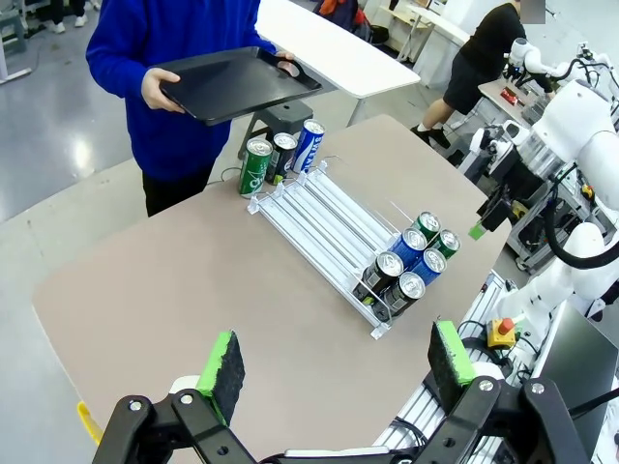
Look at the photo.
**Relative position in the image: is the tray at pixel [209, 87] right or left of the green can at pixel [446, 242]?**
left

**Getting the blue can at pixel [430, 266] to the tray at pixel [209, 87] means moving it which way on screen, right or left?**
left

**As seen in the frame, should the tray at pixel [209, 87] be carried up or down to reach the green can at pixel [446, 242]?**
down

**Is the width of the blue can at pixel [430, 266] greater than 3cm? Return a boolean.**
true

